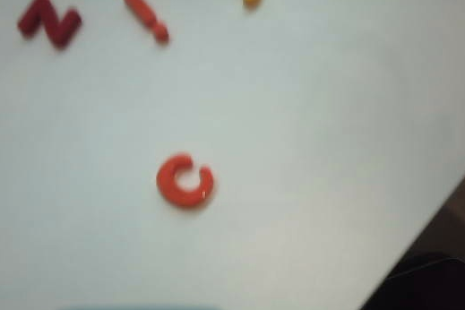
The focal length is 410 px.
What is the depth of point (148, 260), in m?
0.170
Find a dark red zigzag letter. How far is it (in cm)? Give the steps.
Position in the image: (50, 21)
Opposite edges: (25, 11), (74, 34)
Size in pixels = sqrt((74 - 25)^2 + (34 - 11)^2) = 54 px
Physical size ≈ 2.4 cm
Distance from the camera = focal length * physical size / size in pixels = 410 * 2.4 / 54 = 18.2 cm
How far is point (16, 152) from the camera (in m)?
0.178
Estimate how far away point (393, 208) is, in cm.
17.9
